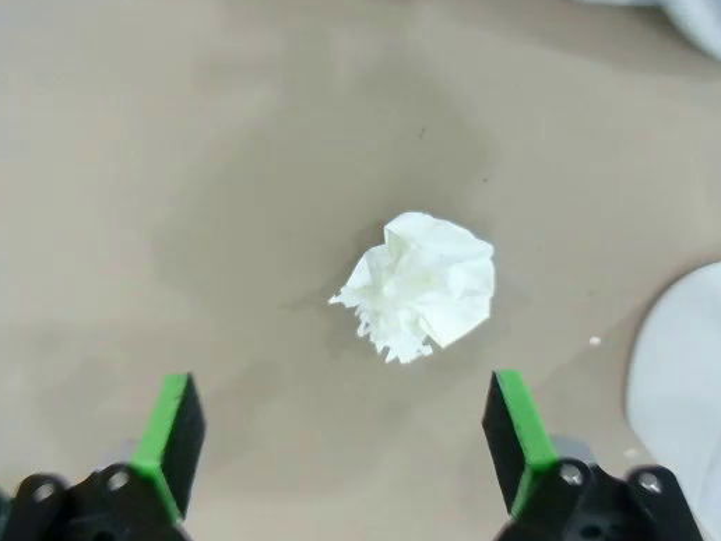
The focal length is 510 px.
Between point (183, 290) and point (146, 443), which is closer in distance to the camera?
point (146, 443)

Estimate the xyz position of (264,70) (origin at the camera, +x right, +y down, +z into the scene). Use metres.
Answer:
(-0.041, -0.084, 0.202)

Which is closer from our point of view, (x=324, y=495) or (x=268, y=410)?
(x=268, y=410)

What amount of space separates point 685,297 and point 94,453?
352 mm

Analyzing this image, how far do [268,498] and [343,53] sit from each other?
24.7 cm

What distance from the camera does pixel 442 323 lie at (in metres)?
0.210

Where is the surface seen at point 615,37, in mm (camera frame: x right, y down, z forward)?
(121, -112, 204)

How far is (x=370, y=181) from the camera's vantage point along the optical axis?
222 mm

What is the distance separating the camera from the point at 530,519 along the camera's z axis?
82 millimetres

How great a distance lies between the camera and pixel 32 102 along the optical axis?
0.195 metres

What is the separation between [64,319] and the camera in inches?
9.18

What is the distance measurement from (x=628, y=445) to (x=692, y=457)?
9.1 centimetres

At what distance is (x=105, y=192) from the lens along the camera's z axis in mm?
213

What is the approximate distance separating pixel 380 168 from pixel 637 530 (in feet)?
0.576

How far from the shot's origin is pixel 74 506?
8.6 centimetres

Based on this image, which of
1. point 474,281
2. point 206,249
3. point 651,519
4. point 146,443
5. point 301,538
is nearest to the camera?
point 651,519

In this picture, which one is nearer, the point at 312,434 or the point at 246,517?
the point at 312,434

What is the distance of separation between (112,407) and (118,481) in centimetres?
18.8

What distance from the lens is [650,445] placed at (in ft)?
0.854

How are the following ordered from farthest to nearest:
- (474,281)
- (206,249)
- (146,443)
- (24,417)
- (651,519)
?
(24,417) → (206,249) → (474,281) → (146,443) → (651,519)

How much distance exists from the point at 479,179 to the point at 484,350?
89 mm

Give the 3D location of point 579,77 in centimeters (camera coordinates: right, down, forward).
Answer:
(10.1, -9.0, 21.1)

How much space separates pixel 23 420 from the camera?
253mm
